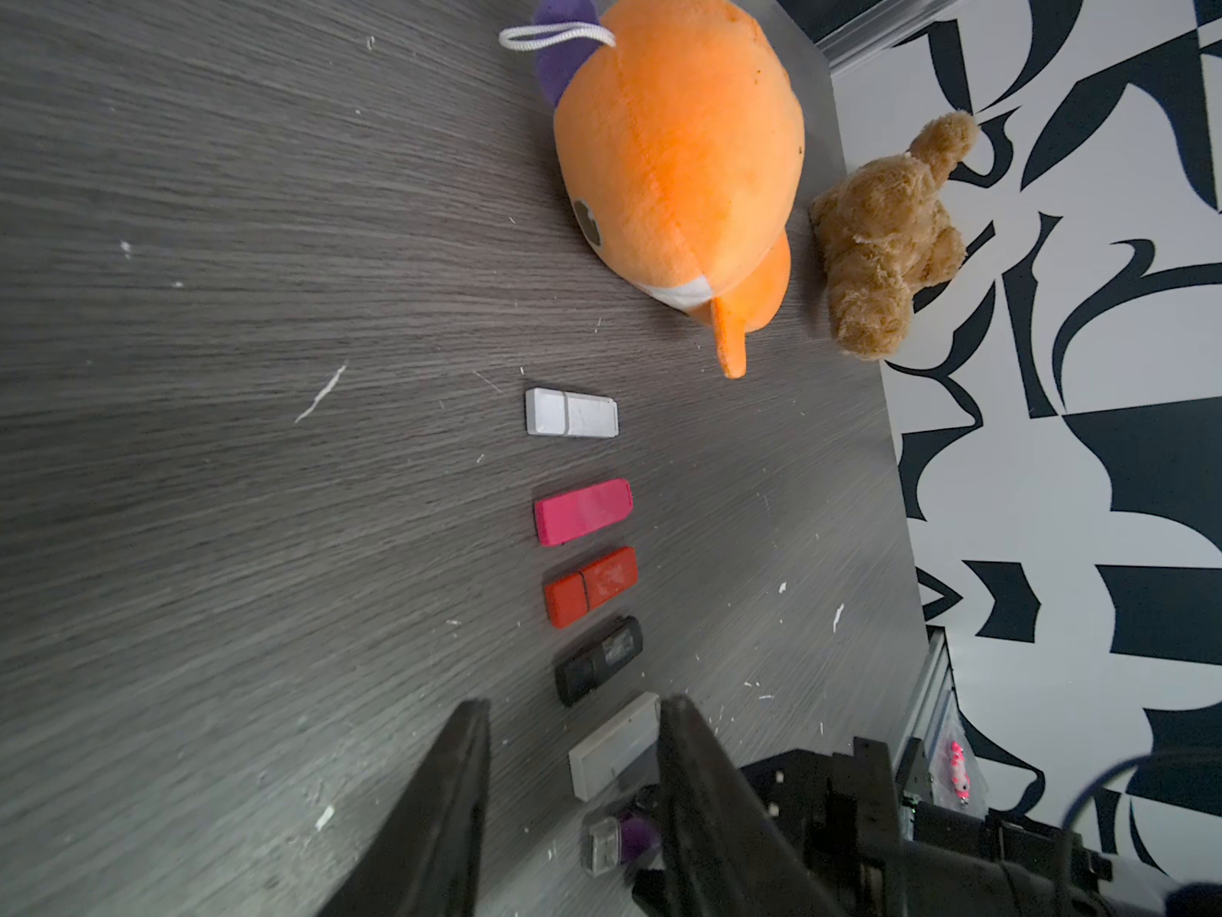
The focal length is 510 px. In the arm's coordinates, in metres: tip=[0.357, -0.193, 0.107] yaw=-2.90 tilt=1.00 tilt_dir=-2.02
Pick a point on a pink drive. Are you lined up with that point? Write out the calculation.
Pink drive: at (575, 513)
Going straight down, the gripper lands at: (359, 669)
Error right in the picture: about 0.088 m
Error up in the picture: about 0.051 m
Picture right, in the arm's axes = (cos(yaw), sin(yaw)) = (cos(-2.90), sin(-2.90)) = (-0.971, -0.239)
Picture up, in the arm's axes = (-sin(yaw), cos(yaw)) = (0.239, -0.971)
Move = error right * picture right + error up * picture up = 0.088 * (-0.971, -0.239) + 0.051 * (0.239, -0.971) = (-0.073, -0.071) m
Target = tip + move = (0.357, -0.193) + (-0.073, -0.071) = (0.284, -0.264) m
Length of the move = sqrt((-0.073)^2 + (-0.071)^2) = 0.102 m
Lined up (within 0.02 m)? 0.102 >= 0.02, so no
